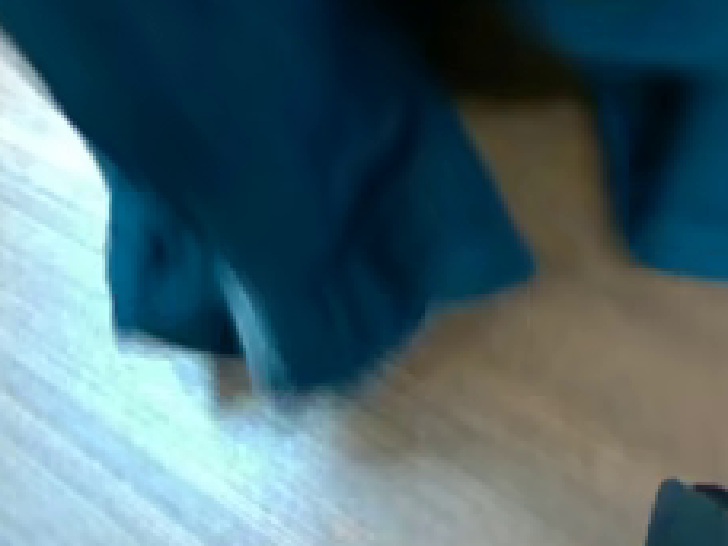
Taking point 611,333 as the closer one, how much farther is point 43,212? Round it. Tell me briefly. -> Depth-wise, point 43,212 exceeds point 611,333 by 0.09 meters.
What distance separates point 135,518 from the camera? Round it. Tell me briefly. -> The range from the camera to point 135,518 is 0.36 meters.
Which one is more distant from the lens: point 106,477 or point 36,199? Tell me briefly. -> For point 106,477 versus point 36,199, the deeper object is point 36,199.
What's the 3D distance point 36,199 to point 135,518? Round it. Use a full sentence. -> A string stretched from point 36,199 to point 135,518 would measure 0.14 meters.
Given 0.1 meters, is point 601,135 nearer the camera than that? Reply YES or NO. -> NO
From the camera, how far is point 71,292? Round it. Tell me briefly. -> The depth at point 71,292 is 0.40 meters.
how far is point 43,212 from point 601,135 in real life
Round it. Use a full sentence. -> The real-world distance between point 601,135 and point 43,212 is approximately 0.22 meters.
